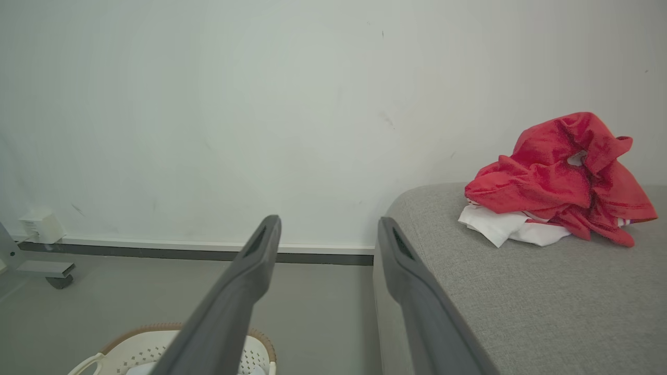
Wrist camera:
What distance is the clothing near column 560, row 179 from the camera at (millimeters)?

Its depth is about 283 mm.

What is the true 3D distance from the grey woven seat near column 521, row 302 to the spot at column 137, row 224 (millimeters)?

Roughly 927 mm in a straight line.

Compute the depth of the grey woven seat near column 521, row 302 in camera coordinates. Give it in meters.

The camera is 0.238 m from the grey woven seat near column 521, row 302.

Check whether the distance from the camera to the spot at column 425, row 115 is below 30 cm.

no

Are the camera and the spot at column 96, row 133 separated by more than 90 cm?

no

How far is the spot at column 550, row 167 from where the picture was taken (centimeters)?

It's 28.8 cm away.

